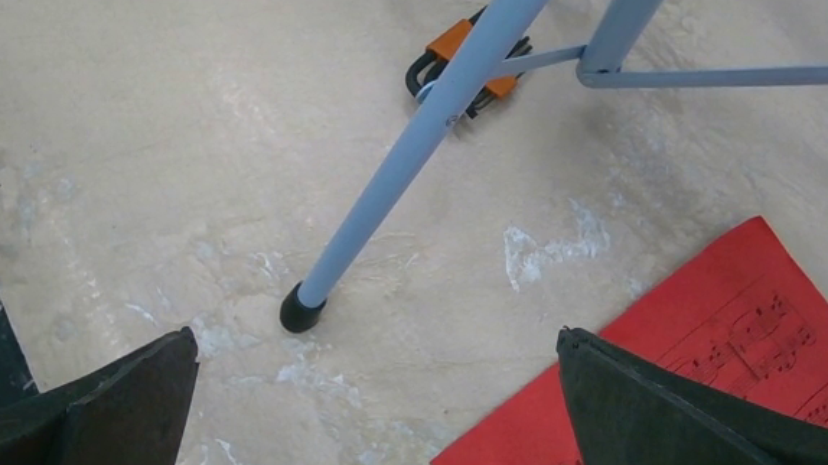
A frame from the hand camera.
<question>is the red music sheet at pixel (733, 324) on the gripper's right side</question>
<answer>yes</answer>
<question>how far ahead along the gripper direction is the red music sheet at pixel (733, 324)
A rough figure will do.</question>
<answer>~10 cm</answer>
